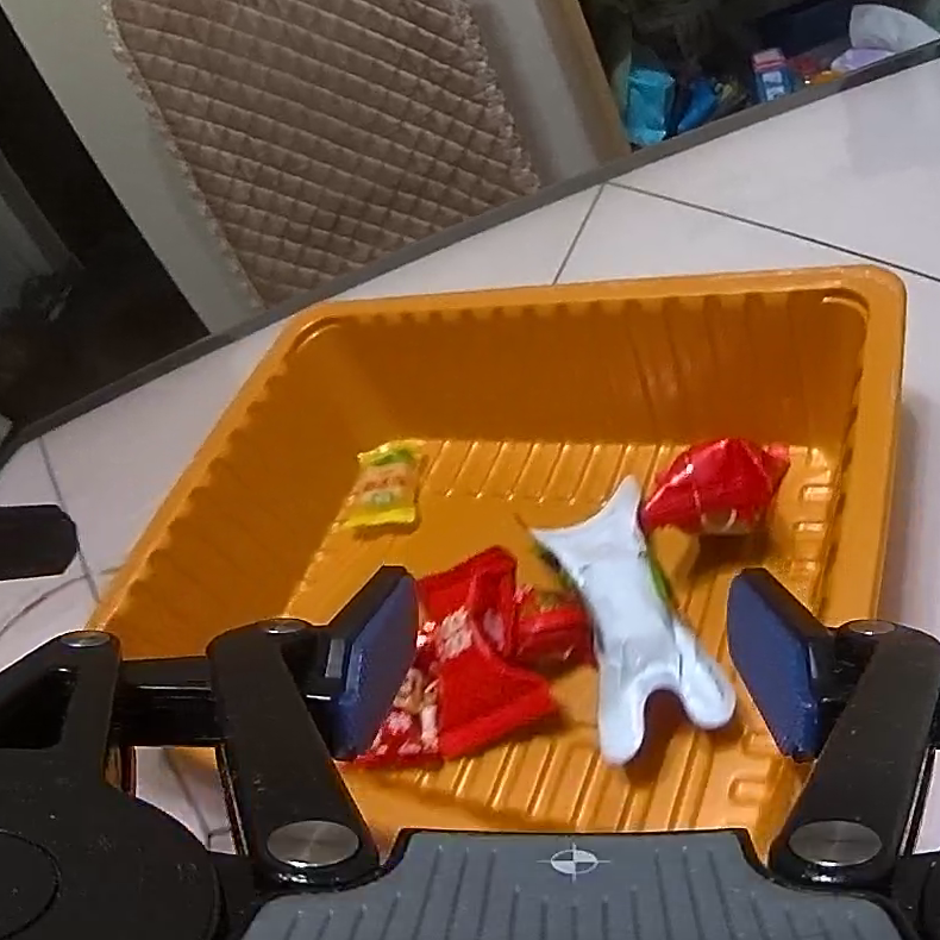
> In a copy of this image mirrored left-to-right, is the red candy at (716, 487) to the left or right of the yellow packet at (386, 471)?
left
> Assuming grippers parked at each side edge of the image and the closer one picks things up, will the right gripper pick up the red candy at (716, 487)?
yes
